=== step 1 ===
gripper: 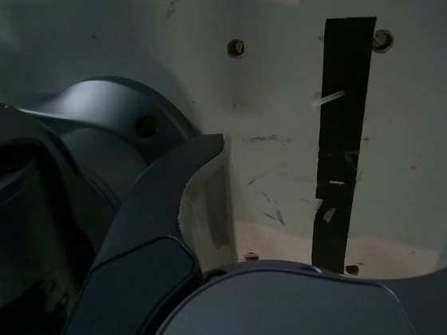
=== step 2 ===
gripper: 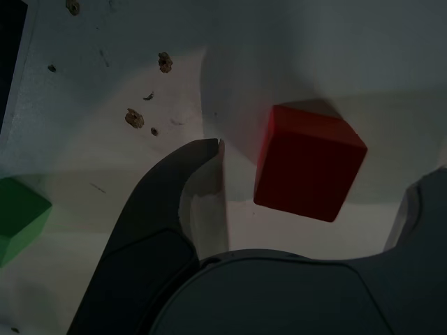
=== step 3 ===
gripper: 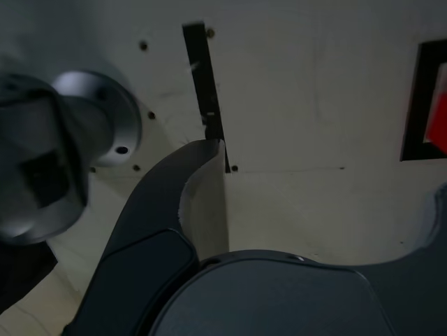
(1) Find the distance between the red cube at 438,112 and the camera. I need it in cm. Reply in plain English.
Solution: Estimated at 24 cm.
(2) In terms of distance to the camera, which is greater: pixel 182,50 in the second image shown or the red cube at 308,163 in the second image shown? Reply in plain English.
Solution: I think pixel 182,50 in the second image shown.
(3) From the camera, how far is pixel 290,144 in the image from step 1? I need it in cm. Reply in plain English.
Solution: Depth: 17 cm.
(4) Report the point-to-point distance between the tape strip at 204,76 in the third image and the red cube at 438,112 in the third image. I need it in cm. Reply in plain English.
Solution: Roughly 21 cm.
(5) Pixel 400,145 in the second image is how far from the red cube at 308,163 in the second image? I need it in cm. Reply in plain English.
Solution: roughly 7 cm
